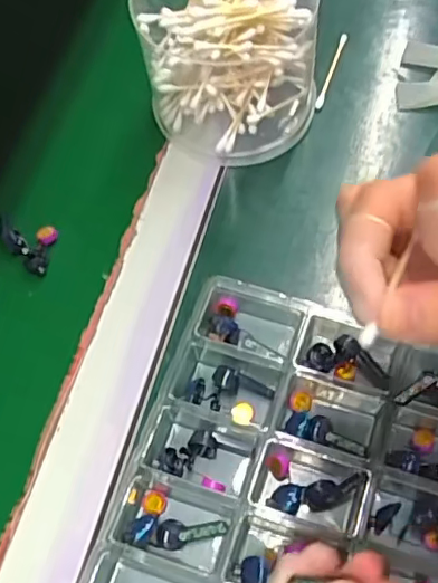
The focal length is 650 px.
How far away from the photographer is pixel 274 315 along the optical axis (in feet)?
1.222

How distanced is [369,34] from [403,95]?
6.1 cm

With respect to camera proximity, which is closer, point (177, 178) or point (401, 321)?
point (401, 321)

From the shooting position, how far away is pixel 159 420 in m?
0.329

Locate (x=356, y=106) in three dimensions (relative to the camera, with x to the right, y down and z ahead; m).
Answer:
(0.097, -0.128, 0.448)

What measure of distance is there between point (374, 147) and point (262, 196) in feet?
0.281

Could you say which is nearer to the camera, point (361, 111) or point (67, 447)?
point (67, 447)

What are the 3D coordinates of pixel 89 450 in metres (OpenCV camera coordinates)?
(-0.069, 0.087, 0.355)

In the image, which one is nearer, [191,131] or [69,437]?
[69,437]

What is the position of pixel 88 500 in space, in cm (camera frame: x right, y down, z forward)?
(-6.8, 11.1, 34.4)

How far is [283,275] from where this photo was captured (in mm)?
384

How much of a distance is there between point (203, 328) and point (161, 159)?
0.130m

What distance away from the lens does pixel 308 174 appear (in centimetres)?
42.0

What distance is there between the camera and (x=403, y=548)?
310 millimetres

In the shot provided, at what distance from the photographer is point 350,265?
230mm

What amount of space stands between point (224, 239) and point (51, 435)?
0.484 ft

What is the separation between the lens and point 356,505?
1.031 ft

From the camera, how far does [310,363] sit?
0.354 meters

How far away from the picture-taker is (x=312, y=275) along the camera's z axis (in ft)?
1.270

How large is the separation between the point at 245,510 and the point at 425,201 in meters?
0.172

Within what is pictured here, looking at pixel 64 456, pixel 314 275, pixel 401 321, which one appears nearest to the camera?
pixel 401 321

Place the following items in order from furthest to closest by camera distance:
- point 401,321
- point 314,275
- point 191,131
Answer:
1. point 191,131
2. point 314,275
3. point 401,321

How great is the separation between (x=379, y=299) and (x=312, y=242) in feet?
0.574
